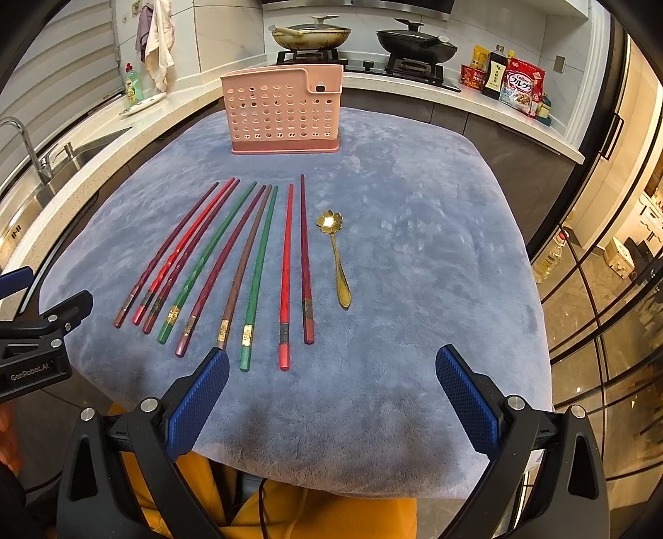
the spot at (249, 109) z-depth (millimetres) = 318
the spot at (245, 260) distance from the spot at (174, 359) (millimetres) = 120
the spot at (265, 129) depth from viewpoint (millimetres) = 349
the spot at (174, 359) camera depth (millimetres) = 187
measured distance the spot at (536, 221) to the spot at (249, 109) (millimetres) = 1159
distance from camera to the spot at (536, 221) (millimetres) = 853
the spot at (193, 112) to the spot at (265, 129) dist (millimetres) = 410
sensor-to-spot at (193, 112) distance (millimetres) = 530
